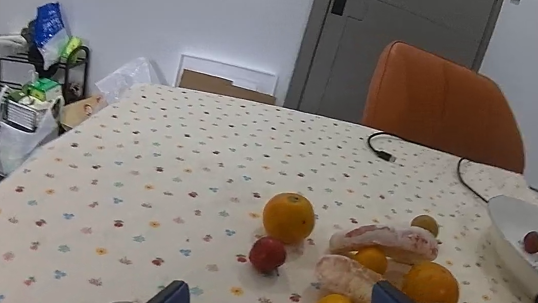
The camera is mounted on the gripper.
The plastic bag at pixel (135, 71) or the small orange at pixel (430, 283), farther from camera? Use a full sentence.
Comparing the small orange at pixel (430, 283) and the plastic bag at pixel (135, 71), the more distant object is the plastic bag.
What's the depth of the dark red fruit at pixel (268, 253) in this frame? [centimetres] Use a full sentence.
In this image, the depth of the dark red fruit at pixel (268, 253) is roughly 24 cm.
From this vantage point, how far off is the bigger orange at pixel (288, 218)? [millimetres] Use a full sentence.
In camera coordinates, the bigger orange at pixel (288, 218) has a depth of 268 mm.
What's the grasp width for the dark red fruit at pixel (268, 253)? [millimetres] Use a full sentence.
A grasp on the dark red fruit at pixel (268, 253) requires a jaw opening of about 24 mm.
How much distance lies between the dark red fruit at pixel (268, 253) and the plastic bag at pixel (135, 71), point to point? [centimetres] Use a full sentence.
Measured in 3D, the distance from the dark red fruit at pixel (268, 253) to the plastic bag at pixel (135, 71) is 152 cm.
